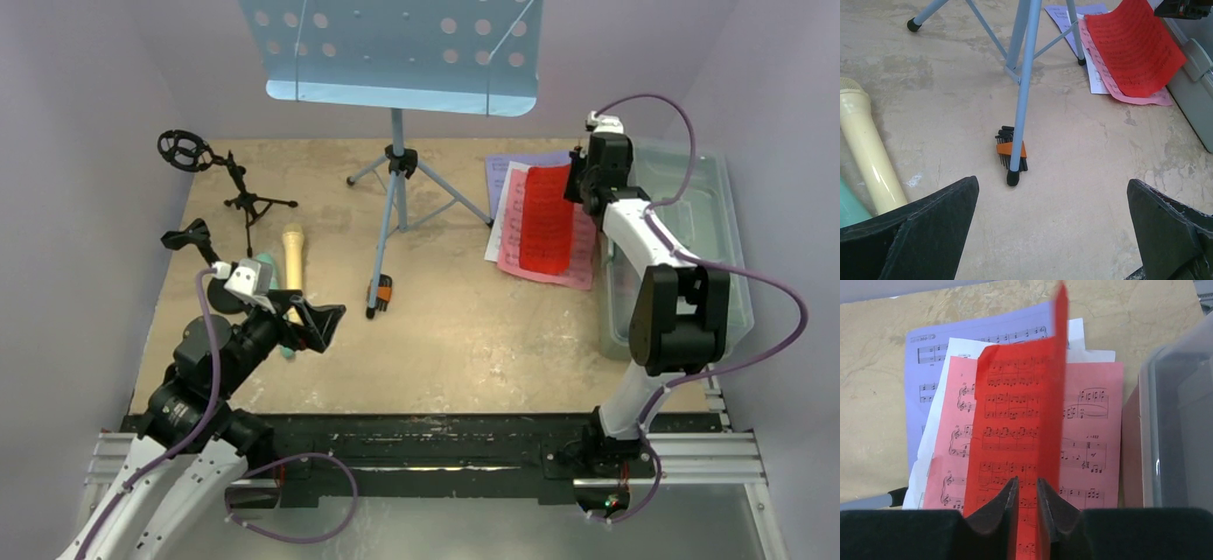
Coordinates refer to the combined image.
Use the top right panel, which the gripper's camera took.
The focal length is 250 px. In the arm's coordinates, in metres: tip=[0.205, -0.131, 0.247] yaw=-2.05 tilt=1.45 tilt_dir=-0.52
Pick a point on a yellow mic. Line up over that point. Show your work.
Yellow mic: at (864, 151)
Where the gripper would land: (999, 255)
Gap right in the image ≈ -0.187 m
Gap up in the image ≈ 0.099 m
Image right, in the arm's axes = (cos(yaw), sin(yaw)) = (cos(-2.05), sin(-2.05)) = (-0.461, -0.887)
Image up, in the arm's axes = (-sin(yaw), cos(yaw)) = (0.887, -0.461)
Move = gap right × image right + gap up × image up = -0.187 × (-0.461, -0.887) + 0.099 × (0.887, -0.461) = (0.174, 0.120) m
Target = tip + move = (0.205, -0.131) + (0.174, 0.120) = (0.379, -0.011) m
Distance to move = √(0.174² + 0.120²) = 0.211 m
Lined up already (within 0.02 m)? 0.211 ≥ 0.02, so no
